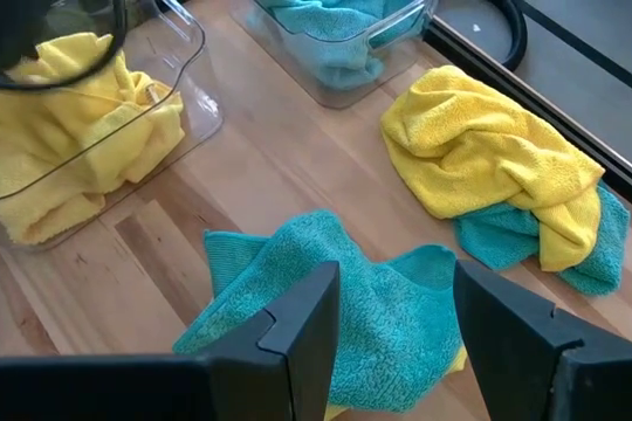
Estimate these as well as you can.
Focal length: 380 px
> If a curtain were drawn across the photo starting from the right edge, would the yellow towel located at <480, 156> be hidden before the centre is?
Yes.
> A hand reaching in from which edge of the photo is more likely to knock the yellow towel located at <480, 156>, left or right?
Right.
